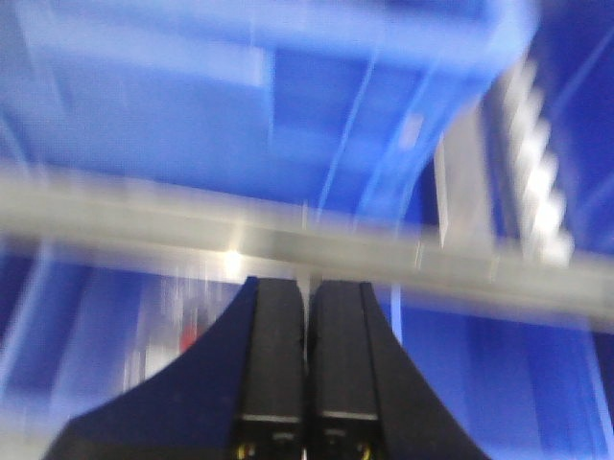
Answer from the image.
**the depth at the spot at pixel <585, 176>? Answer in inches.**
14.3 inches

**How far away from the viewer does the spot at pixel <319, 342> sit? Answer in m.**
0.094 meters

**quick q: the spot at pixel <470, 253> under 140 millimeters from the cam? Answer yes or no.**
no

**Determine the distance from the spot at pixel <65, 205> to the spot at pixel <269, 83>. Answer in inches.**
7.0 inches

